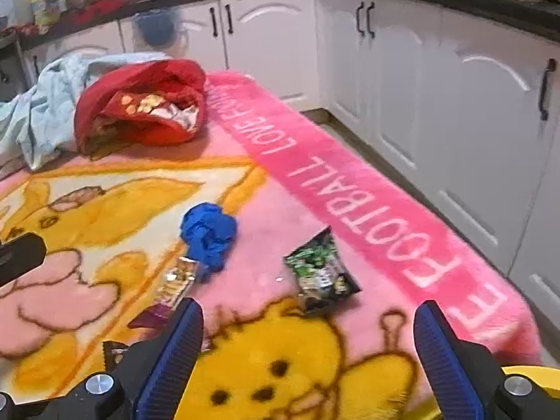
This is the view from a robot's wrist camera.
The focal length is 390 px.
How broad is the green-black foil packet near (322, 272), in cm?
4.0cm
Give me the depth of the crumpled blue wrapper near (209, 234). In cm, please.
34.2cm
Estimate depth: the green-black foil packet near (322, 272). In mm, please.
313mm
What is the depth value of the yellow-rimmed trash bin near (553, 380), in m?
0.265m
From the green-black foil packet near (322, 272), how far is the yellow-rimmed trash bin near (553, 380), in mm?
229mm
